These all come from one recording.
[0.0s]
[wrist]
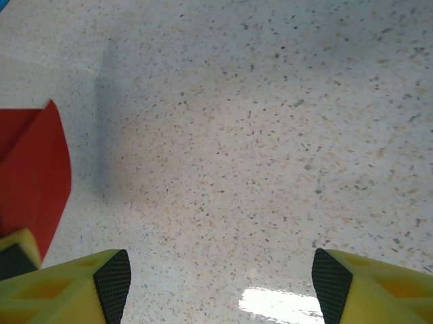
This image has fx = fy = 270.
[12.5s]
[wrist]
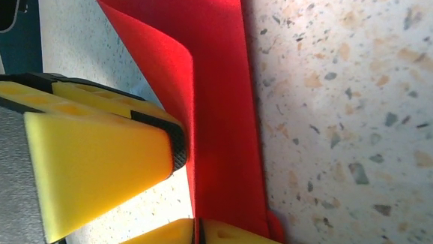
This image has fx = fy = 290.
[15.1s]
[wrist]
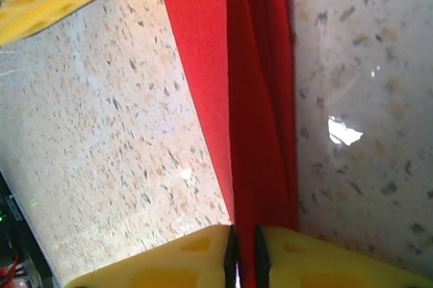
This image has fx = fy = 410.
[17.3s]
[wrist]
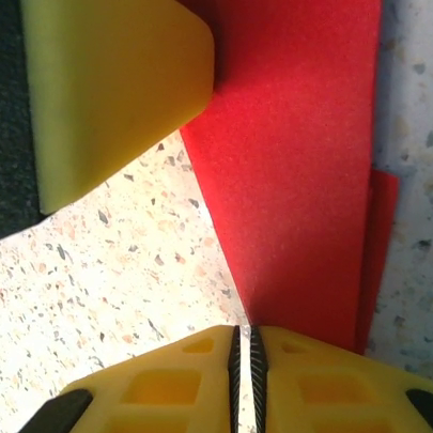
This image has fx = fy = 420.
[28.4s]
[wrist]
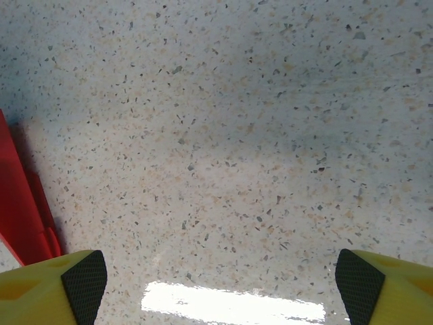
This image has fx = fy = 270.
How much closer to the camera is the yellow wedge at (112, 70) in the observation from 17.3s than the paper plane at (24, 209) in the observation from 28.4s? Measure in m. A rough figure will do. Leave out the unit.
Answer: 0.14
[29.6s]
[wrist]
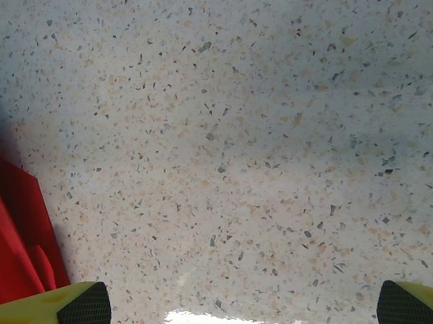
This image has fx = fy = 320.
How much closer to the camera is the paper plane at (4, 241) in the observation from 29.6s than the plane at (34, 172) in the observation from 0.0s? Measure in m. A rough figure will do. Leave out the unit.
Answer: 0.06
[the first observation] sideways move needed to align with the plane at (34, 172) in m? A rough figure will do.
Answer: 0.18 left
